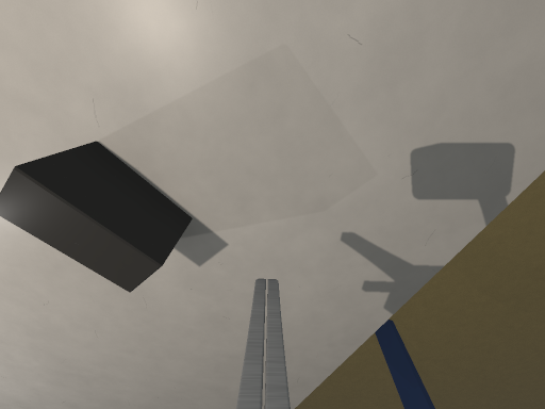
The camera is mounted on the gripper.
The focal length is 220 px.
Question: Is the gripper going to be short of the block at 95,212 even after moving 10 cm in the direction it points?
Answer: no

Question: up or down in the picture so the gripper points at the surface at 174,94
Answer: up

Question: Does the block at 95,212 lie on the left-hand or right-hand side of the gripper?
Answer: left

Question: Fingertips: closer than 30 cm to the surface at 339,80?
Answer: yes

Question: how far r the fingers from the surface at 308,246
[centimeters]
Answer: roughly 15.5 cm

